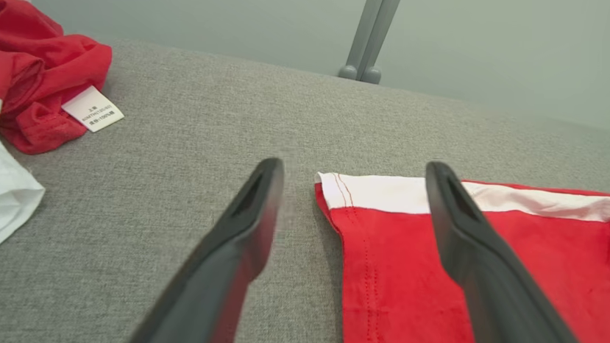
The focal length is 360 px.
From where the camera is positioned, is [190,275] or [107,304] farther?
[107,304]

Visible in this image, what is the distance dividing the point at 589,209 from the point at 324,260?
0.227 metres

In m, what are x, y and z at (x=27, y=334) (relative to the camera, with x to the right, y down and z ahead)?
(-0.109, 0.064, 0.150)

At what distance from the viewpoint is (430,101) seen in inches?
15.76

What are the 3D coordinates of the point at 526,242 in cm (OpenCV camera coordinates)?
(15.9, 5.2, 24.3)

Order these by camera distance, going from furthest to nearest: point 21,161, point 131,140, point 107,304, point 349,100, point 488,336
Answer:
1. point 349,100
2. point 131,140
3. point 21,161
4. point 107,304
5. point 488,336

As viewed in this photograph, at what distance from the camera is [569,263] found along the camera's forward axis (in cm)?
23.5

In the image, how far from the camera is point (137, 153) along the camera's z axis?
226 millimetres

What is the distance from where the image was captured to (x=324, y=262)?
0.203 m

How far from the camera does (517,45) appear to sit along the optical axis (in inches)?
27.46

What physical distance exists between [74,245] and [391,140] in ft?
0.760

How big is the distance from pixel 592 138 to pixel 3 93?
2.015 ft

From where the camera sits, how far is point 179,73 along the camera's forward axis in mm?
309

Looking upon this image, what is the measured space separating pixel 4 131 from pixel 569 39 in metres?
0.918

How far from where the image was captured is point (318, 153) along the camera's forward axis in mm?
269

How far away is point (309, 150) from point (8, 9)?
0.206m

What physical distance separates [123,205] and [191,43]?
49.6 centimetres

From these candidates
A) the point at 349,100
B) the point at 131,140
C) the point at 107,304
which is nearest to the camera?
the point at 107,304

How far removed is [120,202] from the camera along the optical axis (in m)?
0.200

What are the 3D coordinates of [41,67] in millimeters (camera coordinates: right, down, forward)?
(-149, -59, 211)

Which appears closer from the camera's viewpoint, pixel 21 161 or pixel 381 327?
pixel 381 327

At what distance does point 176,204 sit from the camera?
20.7 cm

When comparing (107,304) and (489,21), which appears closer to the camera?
(107,304)
